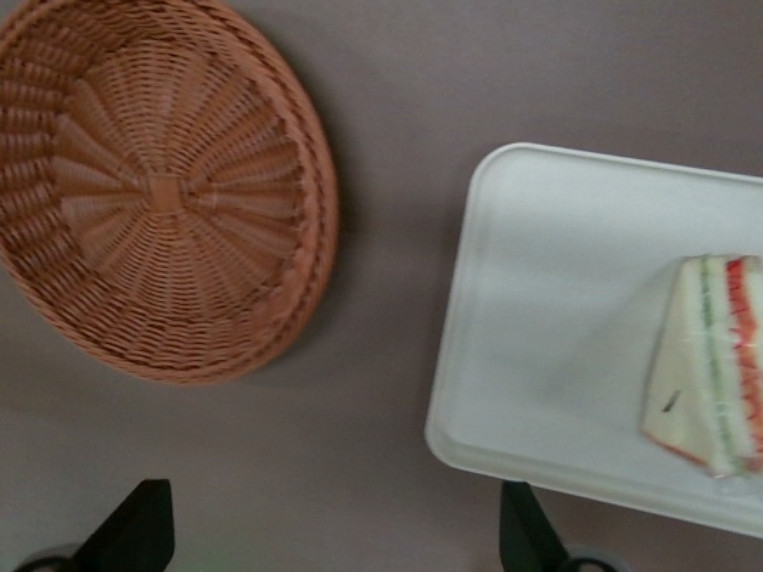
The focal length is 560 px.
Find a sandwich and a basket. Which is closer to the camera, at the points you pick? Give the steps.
Sandwich: at (716, 364), depth ≈ 34.5 cm
Basket: at (149, 174), depth ≈ 43.2 cm
Depths: 34.5 < 43.2
Closer to the camera: sandwich
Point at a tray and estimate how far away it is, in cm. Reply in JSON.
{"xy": [551, 316], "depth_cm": 41.5}
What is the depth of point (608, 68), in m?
0.355
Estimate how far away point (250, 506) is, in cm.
54.4
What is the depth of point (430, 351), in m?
0.447
